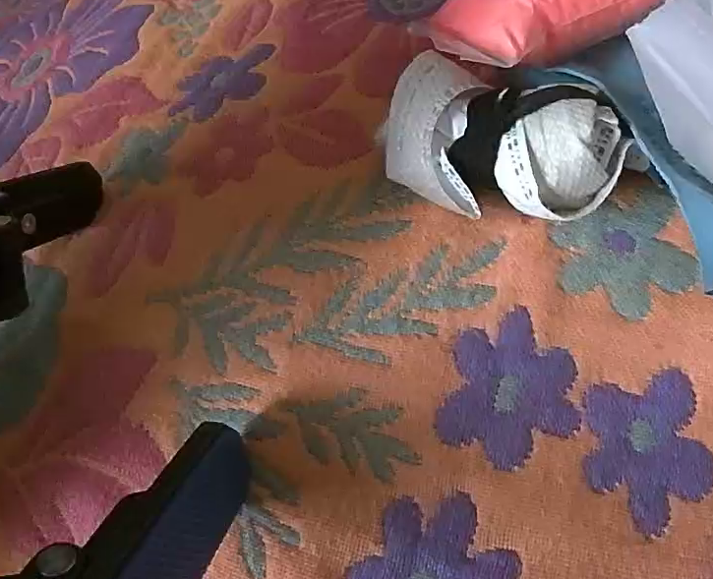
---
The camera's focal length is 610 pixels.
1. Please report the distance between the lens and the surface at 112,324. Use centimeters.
~14.5 cm
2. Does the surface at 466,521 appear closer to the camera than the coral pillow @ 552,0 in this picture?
yep
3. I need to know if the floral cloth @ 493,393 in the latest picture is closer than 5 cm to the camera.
nope
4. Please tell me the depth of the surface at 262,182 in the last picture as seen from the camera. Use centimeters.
~15.8 cm
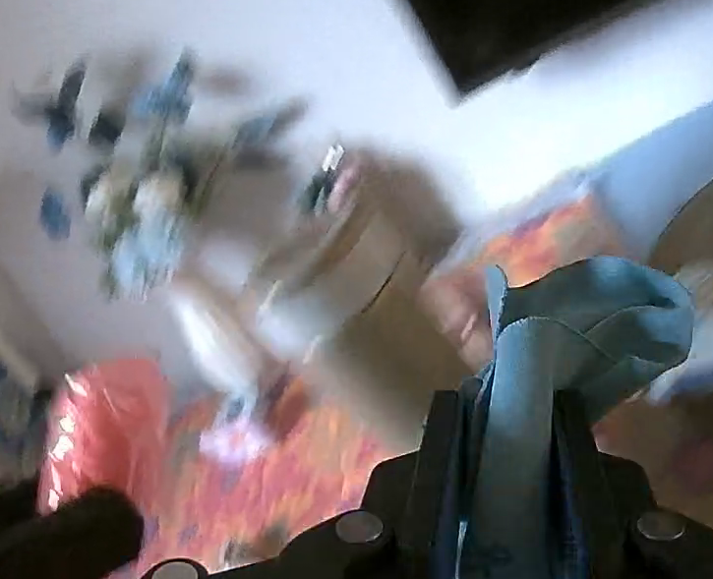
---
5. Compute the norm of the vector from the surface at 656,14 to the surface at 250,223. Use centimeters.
~50.8 cm
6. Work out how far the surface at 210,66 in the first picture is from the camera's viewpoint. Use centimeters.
~19.1 cm
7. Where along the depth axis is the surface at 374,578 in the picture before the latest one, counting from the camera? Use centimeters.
~10.3 cm
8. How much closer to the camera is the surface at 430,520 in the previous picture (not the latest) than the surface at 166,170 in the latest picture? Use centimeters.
49.0 cm
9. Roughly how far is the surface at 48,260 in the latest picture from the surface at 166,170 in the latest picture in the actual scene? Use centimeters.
~29.7 cm
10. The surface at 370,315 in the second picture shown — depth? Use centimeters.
~25.2 cm
